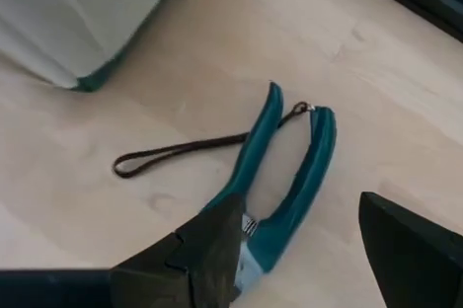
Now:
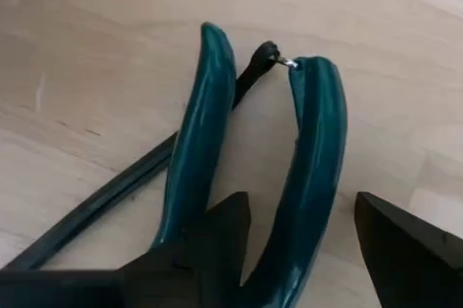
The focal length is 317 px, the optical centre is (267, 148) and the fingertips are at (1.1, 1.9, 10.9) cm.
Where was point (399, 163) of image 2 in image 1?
[365, 181]
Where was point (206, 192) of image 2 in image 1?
[257, 166]
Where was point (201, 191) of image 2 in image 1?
[256, 163]
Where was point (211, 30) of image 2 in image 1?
[275, 85]
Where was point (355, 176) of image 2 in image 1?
[338, 182]
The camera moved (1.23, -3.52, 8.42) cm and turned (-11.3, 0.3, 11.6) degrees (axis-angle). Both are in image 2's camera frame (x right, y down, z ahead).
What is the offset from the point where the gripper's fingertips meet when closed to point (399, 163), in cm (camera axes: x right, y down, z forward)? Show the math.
Match in image 1: (365, 181)
Lens distortion: small
Without the rotation = (365, 181) rotated by (11.3, -0.3, -11.6) degrees = (362, 98)
Shift in y = 98 - 163 = -65 px
Pixels from centre = 98 - 148 = -50 px
Depth = (focal length * move down - pixels from centre * move ahead) / shift = (317 * (-3.52) - (-50) * 8.42) / (-65) = (-1115.84 - (-421)) / (-65) = -694.84 / (-65) = 10.7 cm
Right of the camera = (x - centre x) * depth / focal length = (399 - 267) * 10.7 / 317 = 4.5 cm
Down from the camera = (y - centre y) * depth / focal length = (163 - 148) * 10.7 / 317 = 0.5 cm
From the fingertips = (right, down, depth) - fingertips = (4.5, 0.5, 10.7) - (1.1, 1.9, 10.9) = (3.4, -1.4, -0.2) cm
Between the fingers? maybe
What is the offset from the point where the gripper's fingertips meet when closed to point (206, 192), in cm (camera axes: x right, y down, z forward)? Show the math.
Match in image 1: (257, 166)
Lens distortion: small
Without the rotation = (257, 166) rotated by (11.3, -0.3, -11.6) degrees = (253, 105)
Shift in y = 105 - 192 = -87 px
Pixels from centre = 105 - 148 = -43 px
Depth = (focal length * move down - pixels from centre * move ahead) / shift = (317 * (-3.52) - (-43) * 8.42) / (-87) = (-1115.84 - (-362.06)) / (-87) = -753.78 / (-87) = 8.7 cm
Right of the camera = (x - centre x) * depth / focal length = (206 - 267) * 8.7 / 317 = -1.7 cm
Down from the camera = (y - centre y) * depth / focal length = (192 - 148) * 8.7 / 317 = 1.2 cm
From the fingertips = (right, down, depth) - fingertips = (-1.7, 1.2, 8.7) - (1.1, 1.9, 10.9) = (-2.8, -0.7, -2.2) cm
Between the fingers? maybe
